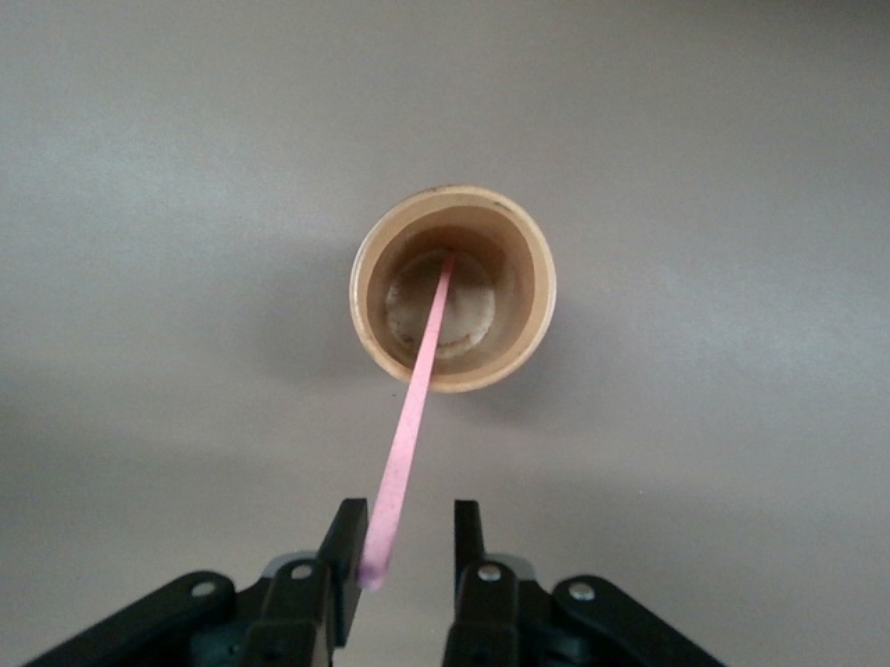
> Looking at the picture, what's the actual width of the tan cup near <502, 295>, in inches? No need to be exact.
3 in
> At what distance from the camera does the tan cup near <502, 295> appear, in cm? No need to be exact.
31 cm
